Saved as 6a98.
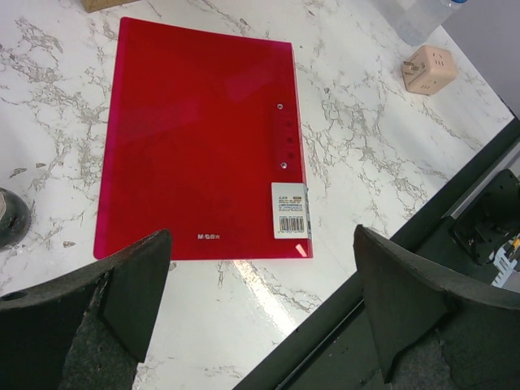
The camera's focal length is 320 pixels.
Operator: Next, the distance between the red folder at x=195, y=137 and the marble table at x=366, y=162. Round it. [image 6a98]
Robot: 25 cm
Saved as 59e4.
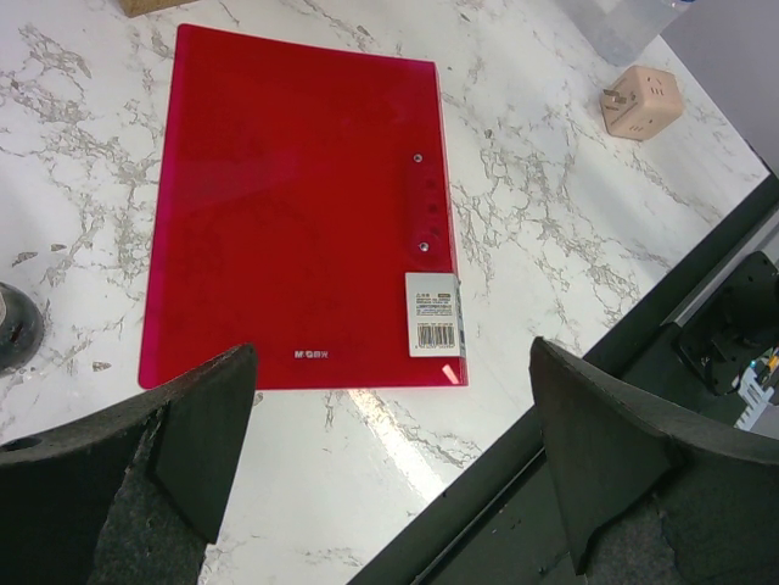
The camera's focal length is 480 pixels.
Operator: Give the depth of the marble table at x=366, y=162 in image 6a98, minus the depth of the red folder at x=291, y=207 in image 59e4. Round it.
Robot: 8 cm
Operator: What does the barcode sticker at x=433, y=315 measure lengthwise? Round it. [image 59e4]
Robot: 7 cm
